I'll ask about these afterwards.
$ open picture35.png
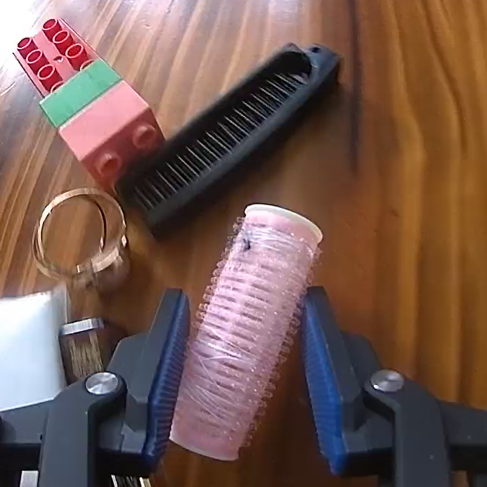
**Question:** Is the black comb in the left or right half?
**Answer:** left

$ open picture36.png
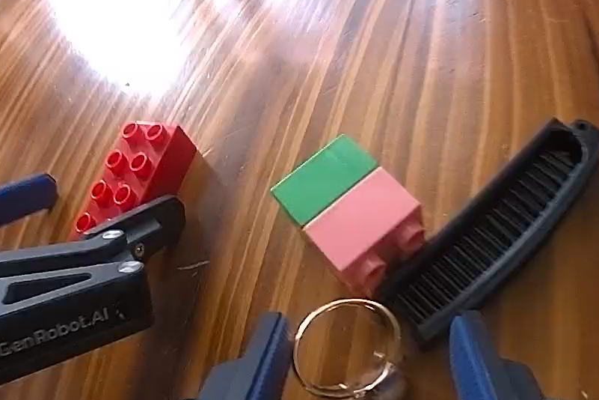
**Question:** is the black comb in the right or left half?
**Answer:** right

